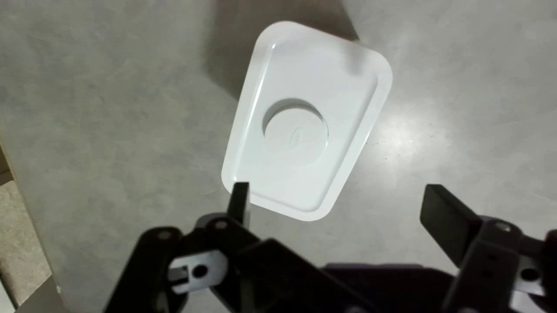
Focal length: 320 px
Comparing the white lid at column 313, row 74 with the spot at column 417, row 37, the nearer to the camera is the white lid at column 313, row 74.
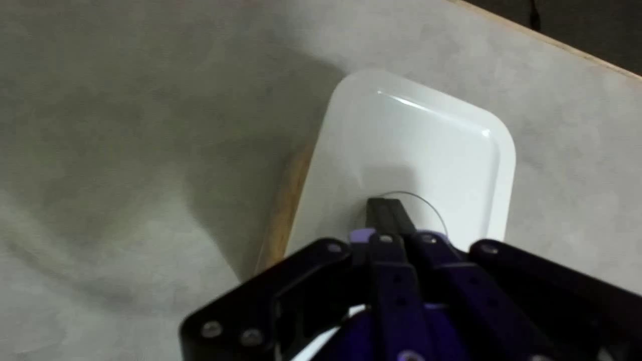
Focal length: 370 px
Comparing the spot at column 247, row 237 with the button at column 422, row 213, the nearer to the camera is the button at column 422, row 213.
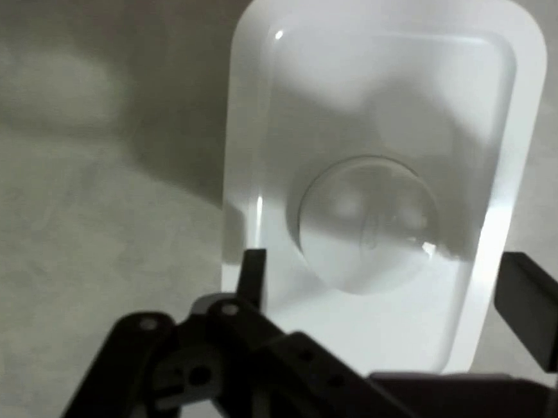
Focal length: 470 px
Comparing the white lid at column 331, row 68 with the spot at column 17, row 89, the nearer to the camera is the white lid at column 331, row 68.
